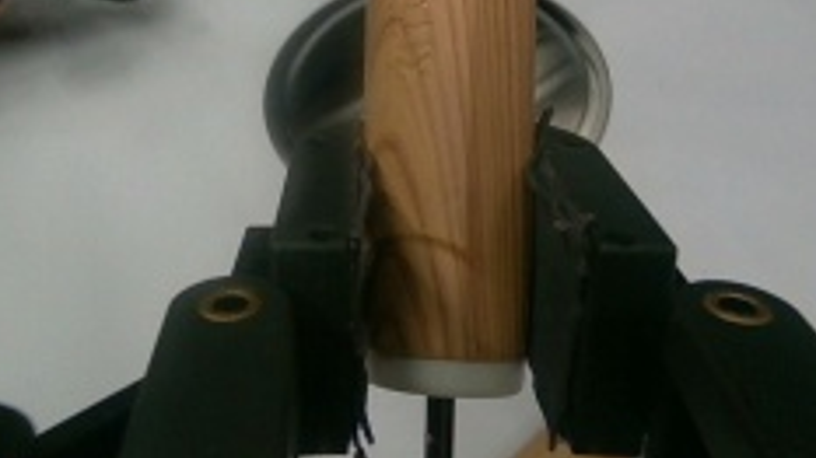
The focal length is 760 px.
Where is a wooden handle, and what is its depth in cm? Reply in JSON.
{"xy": [450, 43], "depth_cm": 9.9}
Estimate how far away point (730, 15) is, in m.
0.340
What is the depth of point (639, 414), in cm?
7.8
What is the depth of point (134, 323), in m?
0.277
